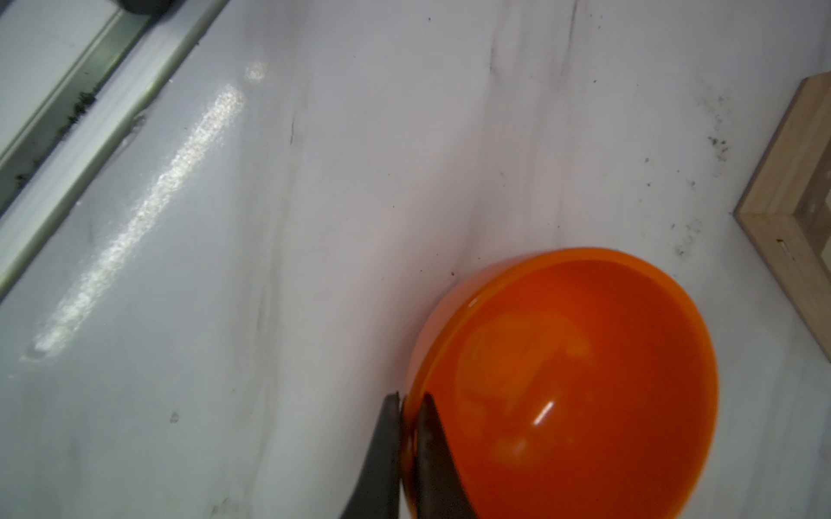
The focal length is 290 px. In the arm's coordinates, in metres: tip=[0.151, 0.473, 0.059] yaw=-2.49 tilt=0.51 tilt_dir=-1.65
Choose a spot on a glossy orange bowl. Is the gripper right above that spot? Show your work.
Glossy orange bowl: pixel (564, 361)
Where the gripper would land: (375, 356)
Error right in the picture ≈ 0.081 m
Error up in the picture ≈ 0.000 m
Picture right, in the arm's axes = (cos(yaw), sin(yaw)) = (cos(-2.49), sin(-2.49)) = (-0.795, -0.606)
Picture up, in the arm's axes = (-sin(yaw), cos(yaw)) = (0.606, -0.795)
Move = error right × picture right + error up × picture up = 0.081 × (-0.795, -0.606) + 0.000 × (0.606, -0.795) = (-0.064, -0.049) m
Goal = tip + move = (0.151, 0.473) + (-0.064, -0.049) = (0.087, 0.424) m
Length of the move = √((-0.064)² + (-0.049)²) = 0.081 m
Lined up (within 0.02 m)? 0.081 ≥ 0.02, so no
